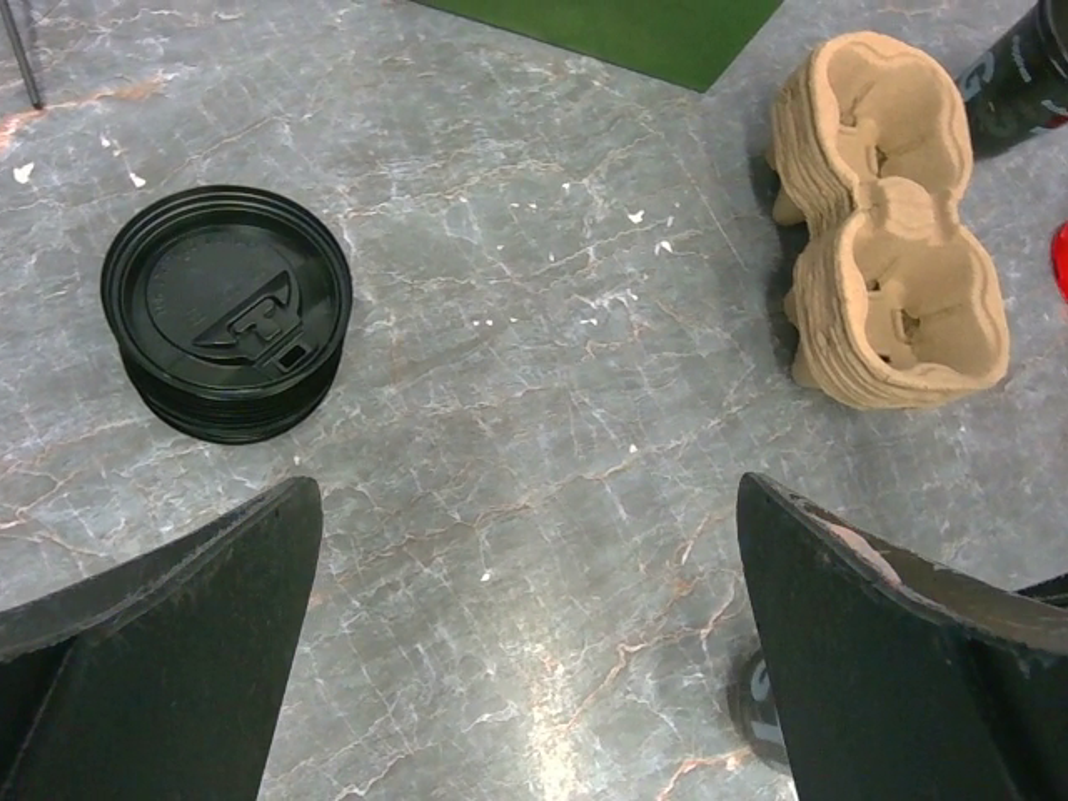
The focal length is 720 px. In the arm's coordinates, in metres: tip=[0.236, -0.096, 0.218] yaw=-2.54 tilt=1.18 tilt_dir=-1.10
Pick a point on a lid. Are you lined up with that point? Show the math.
Lid: pixel (226, 282)
Spot straight below the gripper: (398, 559)
Gap right in the image: about -0.082 m
Gap up in the image: about 0.105 m
Image right, in the arm's axes = (cos(yaw), sin(yaw)) = (cos(-2.54), sin(-2.54)) = (-0.824, -0.566)
Image up, in the arm's axes = (-sin(yaw), cos(yaw)) = (0.566, -0.824)
Move = gap right * image right + gap up * image up = -0.082 * (-0.824, -0.566) + 0.105 * (0.566, -0.824) = (0.127, -0.040) m
Target = tip + move = (0.236, -0.096) + (0.127, -0.040) = (0.363, -0.136) m
Length of the move = sqrt(0.127^2 + (-0.040)^2) = 0.133 m
Lined up (within 0.02 m)? 0.133 >= 0.02, so no
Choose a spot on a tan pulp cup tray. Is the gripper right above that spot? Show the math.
Tan pulp cup tray: pixel (895, 309)
Spot straight below the gripper: (398, 559)
Gap right in the image: about 0.281 m
Gap up in the image: about 0.146 m
Image right, in the arm's axes = (cos(yaw), sin(yaw)) = (cos(-2.54), sin(-2.54)) = (-0.824, -0.566)
Image up, in the arm's axes = (-sin(yaw), cos(yaw)) = (0.566, -0.824)
Move = gap right * image right + gap up * image up = 0.281 * (-0.824, -0.566) + 0.146 * (0.566, -0.824) = (-0.149, -0.279) m
Target = tip + move = (0.236, -0.096) + (-0.149, -0.279) = (0.087, -0.375) m
Length of the move = sqrt((-0.149)^2 + (-0.279)^2) = 0.316 m
Lined up (within 0.02 m)? 0.316 >= 0.02, so no
